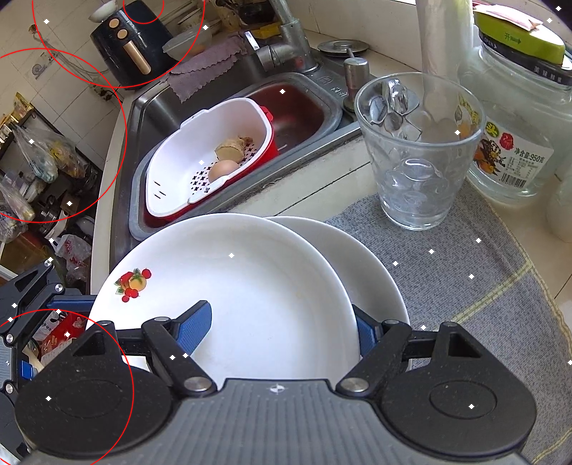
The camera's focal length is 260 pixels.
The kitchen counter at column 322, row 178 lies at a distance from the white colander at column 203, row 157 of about 28.1 centimetres.
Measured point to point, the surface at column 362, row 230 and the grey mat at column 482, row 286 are 10.7 centimetres apart.
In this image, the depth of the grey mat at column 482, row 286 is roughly 15.0 centimetres.
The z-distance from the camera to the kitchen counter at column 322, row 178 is 24.8 centimetres.
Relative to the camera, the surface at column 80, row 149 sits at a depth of 135.6 centimetres.
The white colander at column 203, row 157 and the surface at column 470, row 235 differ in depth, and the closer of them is the surface at column 470, row 235.
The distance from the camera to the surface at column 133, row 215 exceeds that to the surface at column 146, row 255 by 19.4 centimetres.
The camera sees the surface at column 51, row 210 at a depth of 131.5 centimetres.
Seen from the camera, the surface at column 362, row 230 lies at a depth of 20.6 centimetres.
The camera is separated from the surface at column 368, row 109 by 14.7 centimetres.
